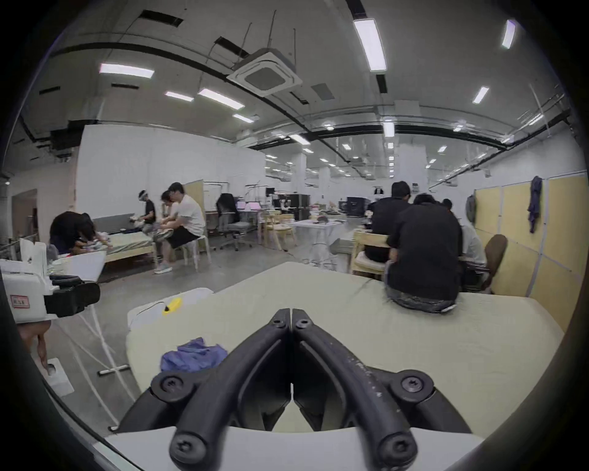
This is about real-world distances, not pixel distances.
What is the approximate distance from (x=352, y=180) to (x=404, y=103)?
433.3 centimetres

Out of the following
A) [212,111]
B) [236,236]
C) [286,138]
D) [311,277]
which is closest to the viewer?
[311,277]

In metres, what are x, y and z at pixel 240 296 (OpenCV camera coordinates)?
(-0.263, 0.290, 0.782)

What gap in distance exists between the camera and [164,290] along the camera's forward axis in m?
1.57

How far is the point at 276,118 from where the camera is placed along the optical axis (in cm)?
659.1

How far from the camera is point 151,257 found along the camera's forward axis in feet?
8.02

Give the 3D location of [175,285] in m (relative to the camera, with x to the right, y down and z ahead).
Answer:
(-1.423, 0.595, 1.715)

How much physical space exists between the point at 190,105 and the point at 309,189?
626.8 cm

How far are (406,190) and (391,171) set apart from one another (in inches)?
266.59

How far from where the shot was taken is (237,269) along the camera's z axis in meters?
2.35

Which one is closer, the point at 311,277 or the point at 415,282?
the point at 415,282

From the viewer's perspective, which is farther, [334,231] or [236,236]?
[236,236]

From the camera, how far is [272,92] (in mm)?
2768

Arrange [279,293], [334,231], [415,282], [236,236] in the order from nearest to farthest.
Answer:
[415,282] → [279,293] → [334,231] → [236,236]

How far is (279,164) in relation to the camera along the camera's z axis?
25.201 ft

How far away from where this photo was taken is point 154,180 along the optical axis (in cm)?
331.6

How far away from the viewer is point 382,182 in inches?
276.39

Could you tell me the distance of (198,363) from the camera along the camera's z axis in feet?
1.08

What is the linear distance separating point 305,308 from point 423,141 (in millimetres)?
7077

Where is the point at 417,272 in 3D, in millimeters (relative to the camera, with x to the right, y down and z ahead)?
(552, 161, 645)

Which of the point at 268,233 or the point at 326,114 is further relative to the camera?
the point at 326,114

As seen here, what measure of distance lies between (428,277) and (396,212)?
68.5 cm

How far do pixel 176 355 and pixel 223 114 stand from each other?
748.0cm
